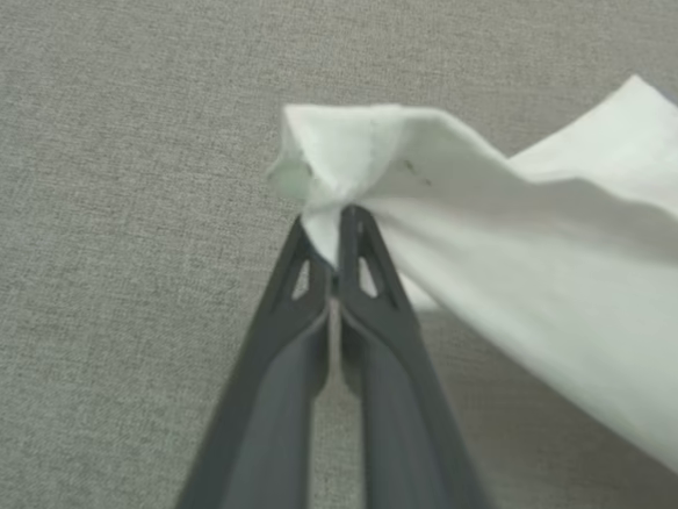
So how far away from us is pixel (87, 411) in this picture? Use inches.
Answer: around 6.4 inches
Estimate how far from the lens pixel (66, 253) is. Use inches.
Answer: around 7.1 inches
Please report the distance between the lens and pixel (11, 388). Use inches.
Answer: around 6.4 inches
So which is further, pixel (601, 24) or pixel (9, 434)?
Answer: pixel (601, 24)
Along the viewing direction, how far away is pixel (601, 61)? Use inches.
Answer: around 9.9 inches
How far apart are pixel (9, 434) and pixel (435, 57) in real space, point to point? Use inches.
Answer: around 8.2 inches
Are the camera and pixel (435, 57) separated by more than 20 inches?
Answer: no
